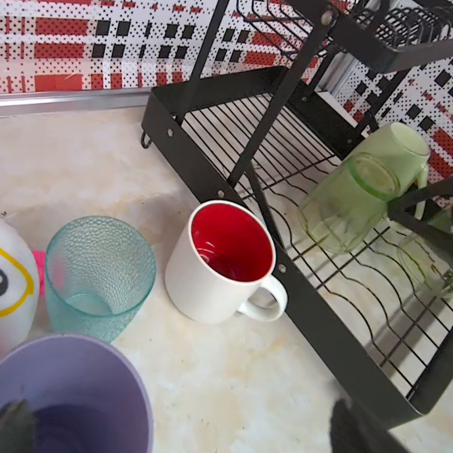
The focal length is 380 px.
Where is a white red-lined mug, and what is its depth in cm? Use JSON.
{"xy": [197, 270], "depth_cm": 32.5}
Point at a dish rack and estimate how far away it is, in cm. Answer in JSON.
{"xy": [386, 315], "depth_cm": 45.0}
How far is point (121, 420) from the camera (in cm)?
21.3
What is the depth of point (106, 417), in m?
0.23
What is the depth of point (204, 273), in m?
0.32
